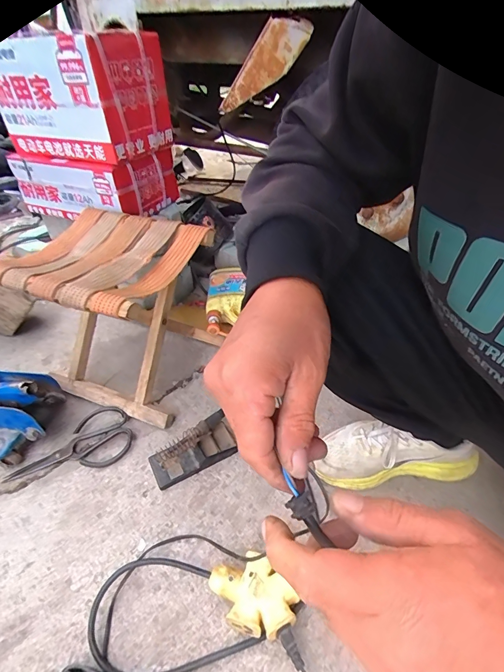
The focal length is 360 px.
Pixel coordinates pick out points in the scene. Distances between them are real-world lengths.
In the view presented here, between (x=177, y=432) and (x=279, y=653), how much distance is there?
0.36m

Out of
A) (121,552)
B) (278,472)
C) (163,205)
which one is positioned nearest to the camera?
(278,472)

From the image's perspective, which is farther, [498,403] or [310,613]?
[310,613]

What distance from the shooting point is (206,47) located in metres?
1.01

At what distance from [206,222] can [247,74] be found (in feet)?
1.19

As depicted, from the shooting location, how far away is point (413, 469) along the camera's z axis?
0.58 m

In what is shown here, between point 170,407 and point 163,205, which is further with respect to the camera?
point 163,205

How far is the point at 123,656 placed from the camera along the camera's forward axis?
0.45m

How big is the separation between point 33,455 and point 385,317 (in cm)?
64.5

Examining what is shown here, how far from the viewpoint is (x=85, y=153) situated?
79.4 centimetres

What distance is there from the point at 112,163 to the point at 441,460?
0.83m

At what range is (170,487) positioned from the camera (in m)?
0.59

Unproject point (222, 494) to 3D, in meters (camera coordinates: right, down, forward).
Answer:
(-0.049, 0.261, 0.589)

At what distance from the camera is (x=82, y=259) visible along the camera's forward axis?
2.098 feet

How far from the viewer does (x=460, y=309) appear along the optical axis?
0.29m

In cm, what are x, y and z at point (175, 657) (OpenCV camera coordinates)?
(-9.5, 39.9, 44.2)

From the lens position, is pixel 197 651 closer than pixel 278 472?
No

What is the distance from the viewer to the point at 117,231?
0.70 metres

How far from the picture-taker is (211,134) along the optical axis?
4.330ft

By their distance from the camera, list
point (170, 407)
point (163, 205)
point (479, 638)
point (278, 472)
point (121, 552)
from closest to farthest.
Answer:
point (479, 638), point (278, 472), point (121, 552), point (170, 407), point (163, 205)

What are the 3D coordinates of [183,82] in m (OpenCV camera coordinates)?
(-0.229, -0.845, 1.186)

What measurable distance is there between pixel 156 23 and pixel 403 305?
1023 mm

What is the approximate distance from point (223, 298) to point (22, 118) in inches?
22.49
